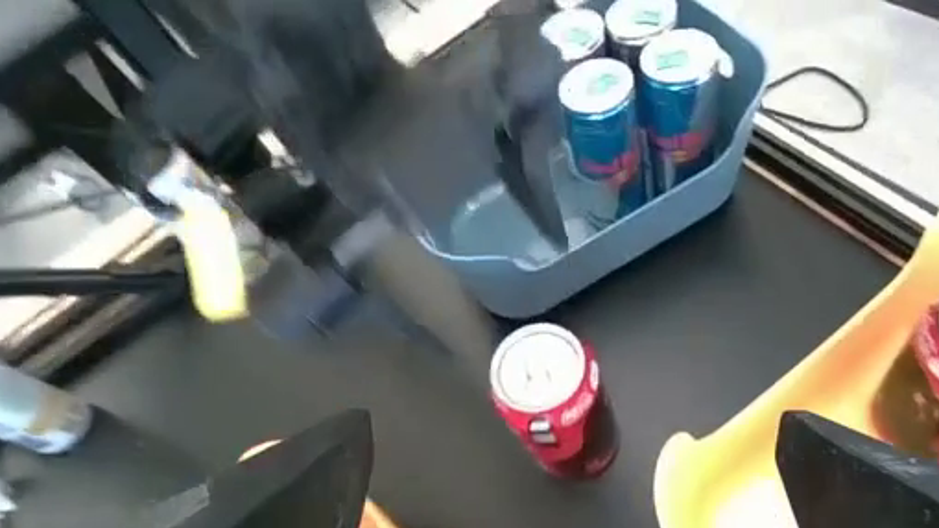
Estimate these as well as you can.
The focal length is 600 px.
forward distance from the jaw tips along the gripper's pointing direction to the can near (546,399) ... 20.0 cm
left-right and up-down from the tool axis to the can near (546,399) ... 0.6 cm to the right; 9.3 cm down
